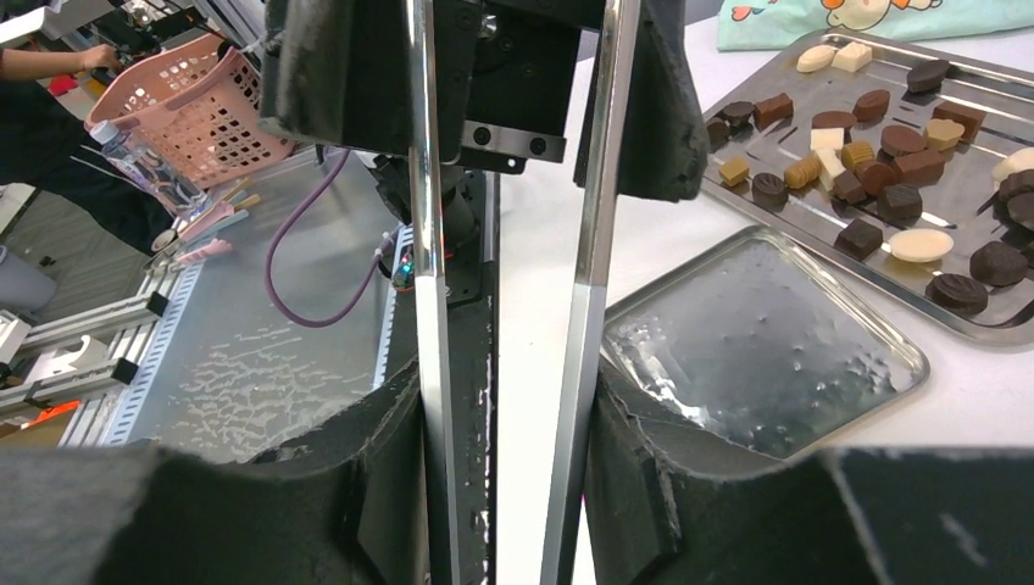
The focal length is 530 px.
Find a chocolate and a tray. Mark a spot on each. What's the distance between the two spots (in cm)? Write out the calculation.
Chocolate: pixel (996, 261), depth ≈ 37.7 cm
Tray: pixel (744, 338), depth ≈ 42.5 cm
Gap across the image ≈ 17.3 cm
Depth gap = 42.5 - 37.7 = 4.8 cm
Total distance = √(gap across the image² + depth gap²) = √(17.3² + 4.8²) = 18.0 cm
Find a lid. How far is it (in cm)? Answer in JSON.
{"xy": [105, 131], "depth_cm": 74.5}
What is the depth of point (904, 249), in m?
0.407
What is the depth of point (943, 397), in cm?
35.4
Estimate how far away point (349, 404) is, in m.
0.530
